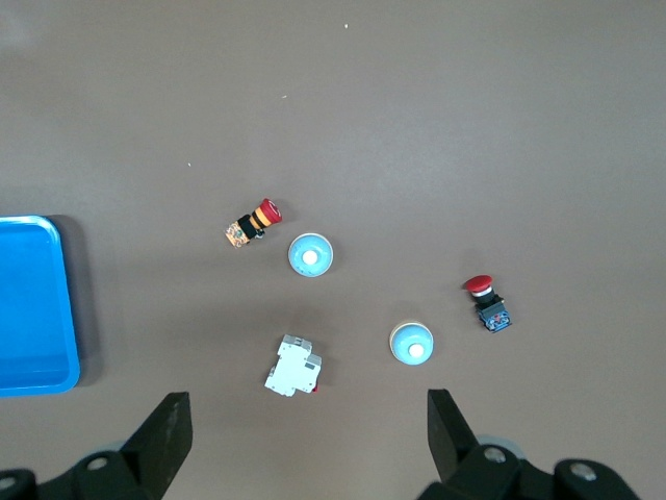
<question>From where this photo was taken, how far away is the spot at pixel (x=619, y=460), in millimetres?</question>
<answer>627 millimetres</answer>
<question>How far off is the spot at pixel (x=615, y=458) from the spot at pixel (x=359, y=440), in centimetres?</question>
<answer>40.3 centimetres</answer>
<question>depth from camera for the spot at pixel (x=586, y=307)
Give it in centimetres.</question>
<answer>59.5 centimetres</answer>
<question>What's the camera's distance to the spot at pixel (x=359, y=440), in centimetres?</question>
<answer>62.8 centimetres</answer>
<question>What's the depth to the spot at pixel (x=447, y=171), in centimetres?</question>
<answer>57.2 centimetres</answer>
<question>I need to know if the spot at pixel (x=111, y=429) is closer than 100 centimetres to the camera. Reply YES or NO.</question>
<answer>YES</answer>
